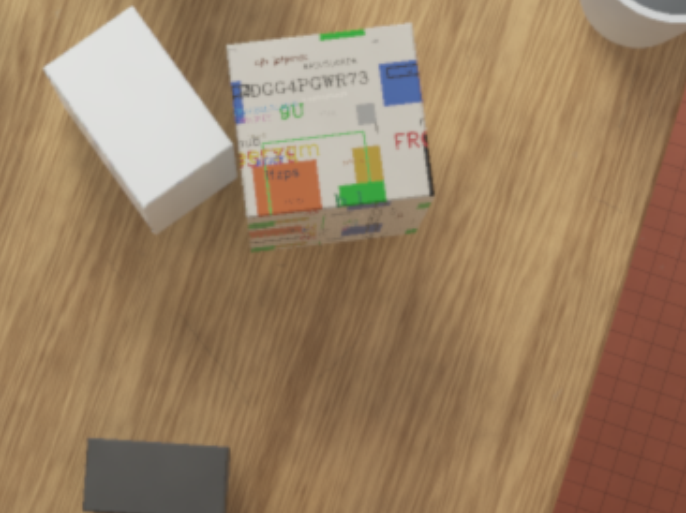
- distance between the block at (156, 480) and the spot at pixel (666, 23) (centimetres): 28
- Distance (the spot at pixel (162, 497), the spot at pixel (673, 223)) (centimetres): 79
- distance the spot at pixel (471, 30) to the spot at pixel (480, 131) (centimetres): 5
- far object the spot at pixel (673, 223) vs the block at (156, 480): spot at pixel (673, 223)
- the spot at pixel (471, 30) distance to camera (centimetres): 95
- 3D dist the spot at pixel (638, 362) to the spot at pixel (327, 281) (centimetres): 68
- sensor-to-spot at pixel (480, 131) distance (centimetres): 94
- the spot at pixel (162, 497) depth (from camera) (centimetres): 88
